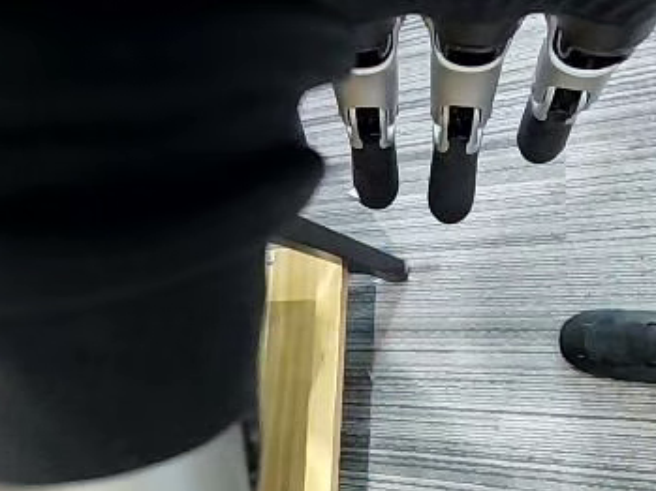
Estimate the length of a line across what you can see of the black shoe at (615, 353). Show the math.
Actual span: about 6.2 cm
Edge pixels: (612, 379), (620, 312)
Span in the image = sqrt((620 - 612)^2 + (379 - 312)^2) = 67 px
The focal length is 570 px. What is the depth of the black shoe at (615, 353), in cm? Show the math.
Distance = focal length * actual span / span in the image = 570 * 6.2 / 67 = 52.7 cm
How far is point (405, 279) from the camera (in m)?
0.640
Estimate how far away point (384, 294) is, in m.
0.649
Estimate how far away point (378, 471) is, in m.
0.612
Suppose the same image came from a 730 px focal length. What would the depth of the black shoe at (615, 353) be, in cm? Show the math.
Distance = focal length * actual span / span in the image = 730 * 6.2 / 67 = 67.6 cm
